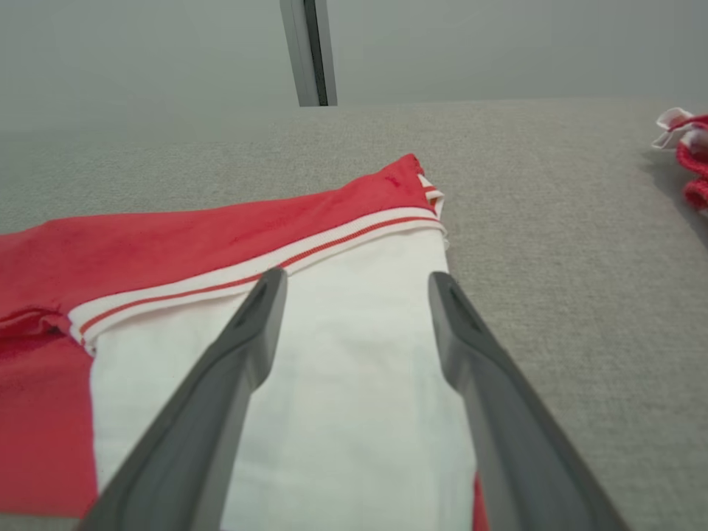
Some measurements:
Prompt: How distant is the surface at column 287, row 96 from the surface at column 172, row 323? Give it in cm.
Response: ~59.7 cm

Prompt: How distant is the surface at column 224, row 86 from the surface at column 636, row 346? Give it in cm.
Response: ~70.4 cm

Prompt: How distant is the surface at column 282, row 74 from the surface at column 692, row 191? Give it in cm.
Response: ~60.8 cm

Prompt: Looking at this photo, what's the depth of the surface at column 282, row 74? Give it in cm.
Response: ~62.2 cm

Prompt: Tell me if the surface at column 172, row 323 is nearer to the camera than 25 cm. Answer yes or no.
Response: yes

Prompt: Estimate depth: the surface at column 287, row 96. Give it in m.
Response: ~0.647 m

